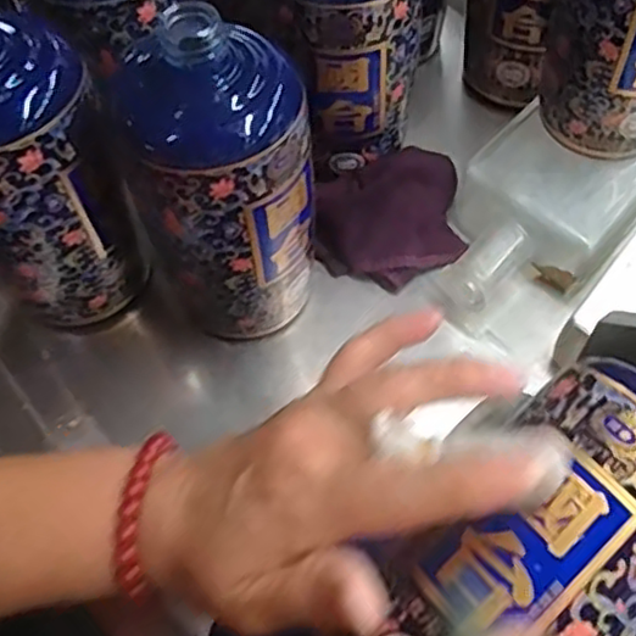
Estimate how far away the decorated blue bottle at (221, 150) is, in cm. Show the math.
Edges: (187, 2), (251, 340)
Actual size ≈ 16.2 cm
Apparent size = √((251 − 187)² + (340 − 2)²) = 344 px
Focal length ≈ 770 px
Distance from the camera = focal length × actual size / apparent size = 770 × 16.2 / 344 = 36.3 cm
